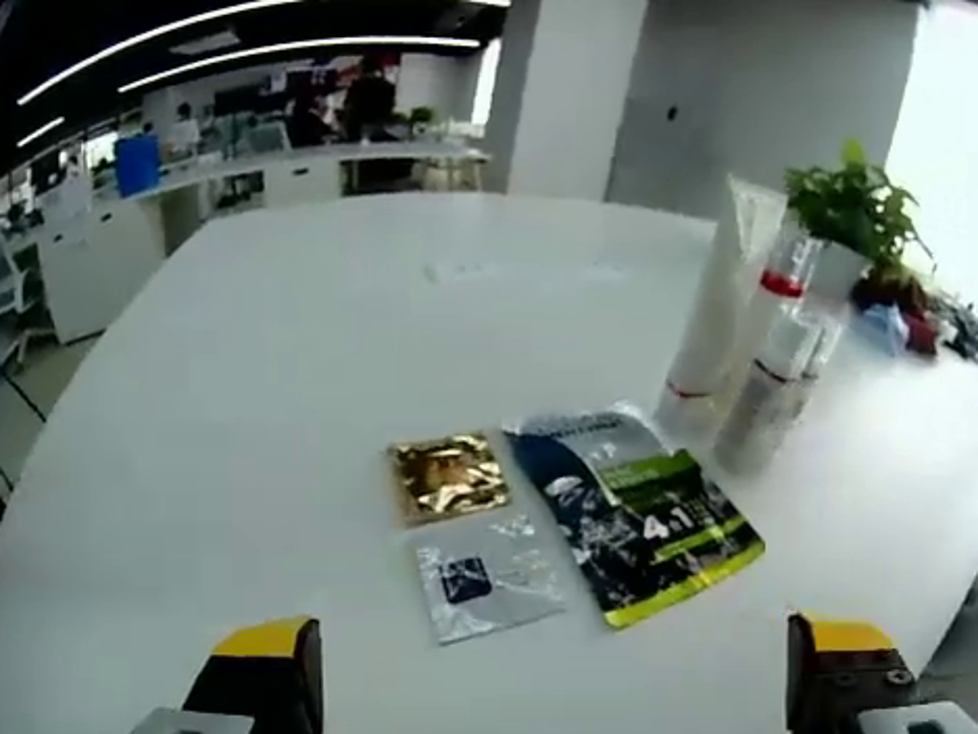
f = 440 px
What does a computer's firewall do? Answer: Filters network traffic.
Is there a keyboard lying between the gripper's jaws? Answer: No, there isn't.
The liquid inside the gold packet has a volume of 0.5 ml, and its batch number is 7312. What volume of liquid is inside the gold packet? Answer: 0.5 ml
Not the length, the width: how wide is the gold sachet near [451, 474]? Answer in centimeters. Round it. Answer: Around 6 centimetres
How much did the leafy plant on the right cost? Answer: The photo can't tell.
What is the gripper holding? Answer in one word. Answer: Nothing
